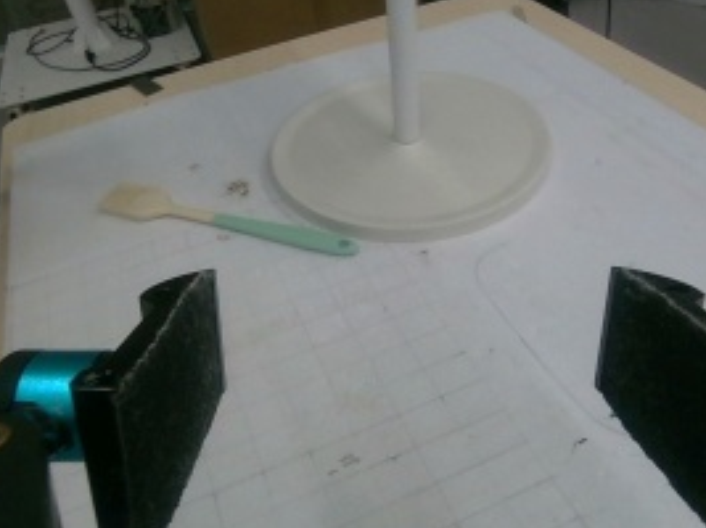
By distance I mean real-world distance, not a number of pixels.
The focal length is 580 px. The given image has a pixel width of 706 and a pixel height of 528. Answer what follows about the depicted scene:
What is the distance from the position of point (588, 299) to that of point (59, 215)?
377mm

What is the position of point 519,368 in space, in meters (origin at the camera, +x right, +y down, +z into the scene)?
(0.086, 0.054, 0.294)

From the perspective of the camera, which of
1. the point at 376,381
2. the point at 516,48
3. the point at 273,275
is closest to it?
the point at 376,381

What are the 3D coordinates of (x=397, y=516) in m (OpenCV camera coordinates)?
(0.019, 0.110, 0.246)

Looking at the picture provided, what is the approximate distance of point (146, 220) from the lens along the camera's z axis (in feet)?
1.370

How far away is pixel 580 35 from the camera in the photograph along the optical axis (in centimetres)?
57.5

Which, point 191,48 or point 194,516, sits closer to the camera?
point 194,516

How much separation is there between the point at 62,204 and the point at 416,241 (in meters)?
0.278

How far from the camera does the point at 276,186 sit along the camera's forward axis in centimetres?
43.1

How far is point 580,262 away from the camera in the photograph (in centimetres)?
34.4

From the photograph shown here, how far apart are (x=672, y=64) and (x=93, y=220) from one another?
6.264 ft

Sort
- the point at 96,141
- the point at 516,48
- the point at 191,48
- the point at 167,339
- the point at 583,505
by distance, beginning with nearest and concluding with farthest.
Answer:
the point at 167,339 → the point at 583,505 → the point at 96,141 → the point at 516,48 → the point at 191,48

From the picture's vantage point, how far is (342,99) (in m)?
0.492

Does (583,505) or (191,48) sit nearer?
(583,505)

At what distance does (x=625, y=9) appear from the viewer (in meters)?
2.112

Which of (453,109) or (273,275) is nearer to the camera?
(273,275)

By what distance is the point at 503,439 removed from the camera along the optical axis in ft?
0.874

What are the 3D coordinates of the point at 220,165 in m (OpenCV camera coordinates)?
(-0.105, -0.079, 0.459)

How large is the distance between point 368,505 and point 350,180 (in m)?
0.228

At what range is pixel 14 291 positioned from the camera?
37.7 cm

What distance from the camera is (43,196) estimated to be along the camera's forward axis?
45.6 cm

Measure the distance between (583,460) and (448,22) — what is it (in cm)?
49.9
